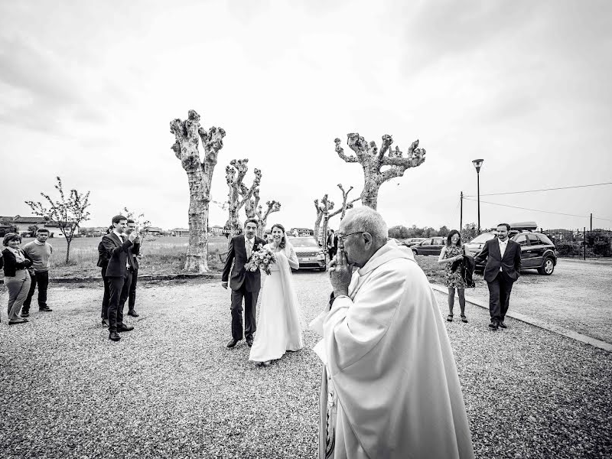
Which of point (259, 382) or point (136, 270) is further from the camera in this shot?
point (136, 270)

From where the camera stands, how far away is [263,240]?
5360 millimetres

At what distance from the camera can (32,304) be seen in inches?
287

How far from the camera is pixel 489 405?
3.15 m

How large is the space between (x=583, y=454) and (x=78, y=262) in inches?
758

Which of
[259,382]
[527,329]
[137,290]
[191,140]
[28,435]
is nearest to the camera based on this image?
[28,435]

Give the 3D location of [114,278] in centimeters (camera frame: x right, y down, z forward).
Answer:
(-353, 89, 502)

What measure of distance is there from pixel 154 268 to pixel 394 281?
13849mm

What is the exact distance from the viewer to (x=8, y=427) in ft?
8.43

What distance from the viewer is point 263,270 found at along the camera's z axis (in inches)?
180

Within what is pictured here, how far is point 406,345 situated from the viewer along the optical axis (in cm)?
144

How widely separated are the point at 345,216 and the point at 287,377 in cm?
276

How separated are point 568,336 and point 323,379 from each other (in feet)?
18.2

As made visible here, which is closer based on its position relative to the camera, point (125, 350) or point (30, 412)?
point (30, 412)

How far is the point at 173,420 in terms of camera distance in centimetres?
275

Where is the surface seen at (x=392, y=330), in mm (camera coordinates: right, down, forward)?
(424, 506, 1430)

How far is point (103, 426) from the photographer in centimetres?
263

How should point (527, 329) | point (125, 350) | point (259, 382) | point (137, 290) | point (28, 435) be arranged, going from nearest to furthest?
point (28, 435) → point (259, 382) → point (125, 350) → point (527, 329) → point (137, 290)

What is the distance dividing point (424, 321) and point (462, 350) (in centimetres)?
391

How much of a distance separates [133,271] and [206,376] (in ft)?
11.9

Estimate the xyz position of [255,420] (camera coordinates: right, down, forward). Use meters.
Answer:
(-0.51, 1.90, 2.79)

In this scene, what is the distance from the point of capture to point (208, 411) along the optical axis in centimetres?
291

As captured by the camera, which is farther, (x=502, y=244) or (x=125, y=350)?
(x=502, y=244)
